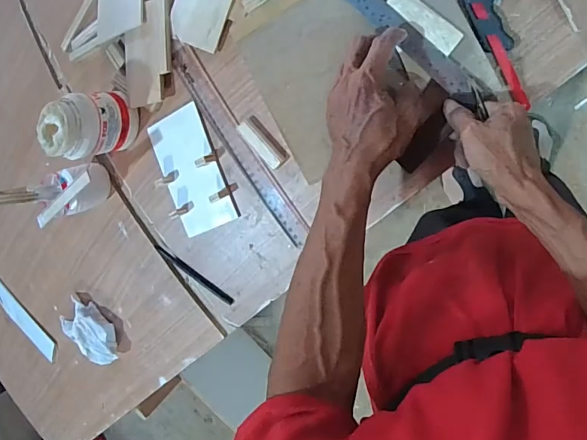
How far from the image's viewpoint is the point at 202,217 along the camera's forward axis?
0.60m

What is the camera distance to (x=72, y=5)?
61.6 centimetres

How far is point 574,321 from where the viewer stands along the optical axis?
0.34 meters

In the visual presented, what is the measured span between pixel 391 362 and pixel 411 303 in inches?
2.71

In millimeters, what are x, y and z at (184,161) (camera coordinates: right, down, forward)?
(-145, -74, 595)

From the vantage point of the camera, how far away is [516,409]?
23.3 cm

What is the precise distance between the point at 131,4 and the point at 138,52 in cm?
6.8

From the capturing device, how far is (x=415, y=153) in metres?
0.45

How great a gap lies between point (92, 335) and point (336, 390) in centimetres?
49.3

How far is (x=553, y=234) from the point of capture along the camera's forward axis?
13.57 inches

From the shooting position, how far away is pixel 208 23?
0.53 meters

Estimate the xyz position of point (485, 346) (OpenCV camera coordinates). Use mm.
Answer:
(152, 106, 345)

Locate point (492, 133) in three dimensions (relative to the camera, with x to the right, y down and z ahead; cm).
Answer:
(17.1, -7.6, 37.1)

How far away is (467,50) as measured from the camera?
0.42 m

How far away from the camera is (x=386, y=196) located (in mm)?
519
